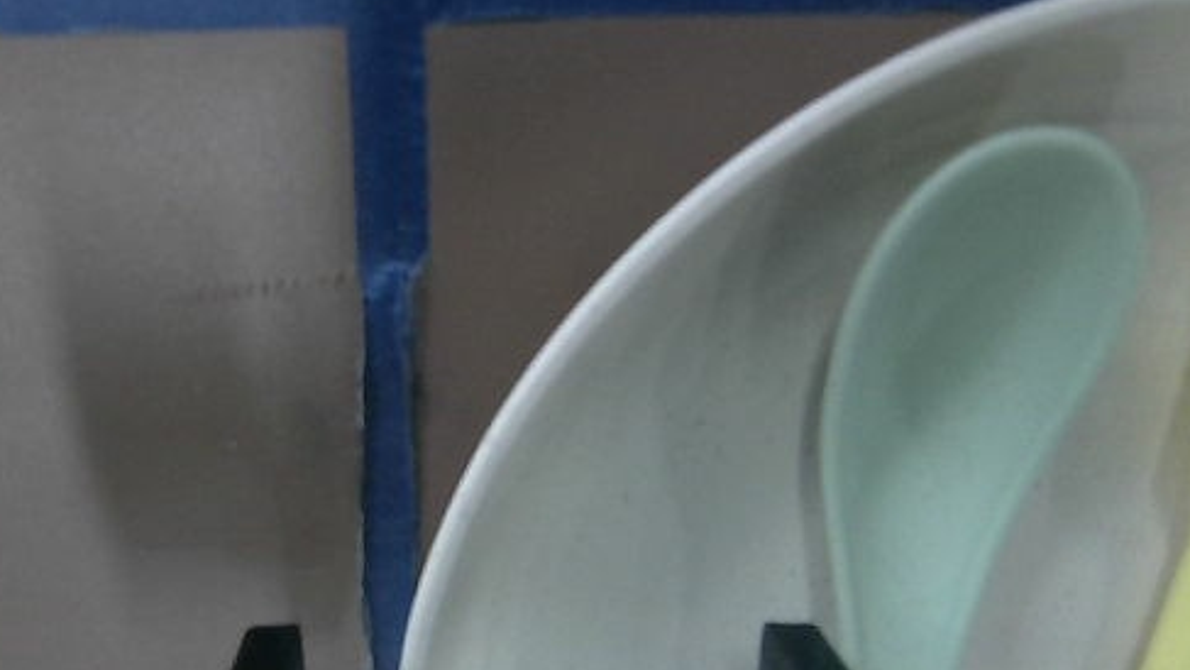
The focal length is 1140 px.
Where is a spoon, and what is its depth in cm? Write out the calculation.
Position in the image: (995, 289)
Opposite edges: (838, 627), (1068, 129)
Apparent span = sqrt((1068 - 838)^2 + (627 - 129)^2) = 549 px
Physical span ≈ 7.6 cm
Depth = focal length * physical span / apparent span = 1140 * 7.6 / 549 = 15.8 cm
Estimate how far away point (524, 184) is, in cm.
15.6
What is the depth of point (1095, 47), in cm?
15.0
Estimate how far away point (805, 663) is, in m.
0.136
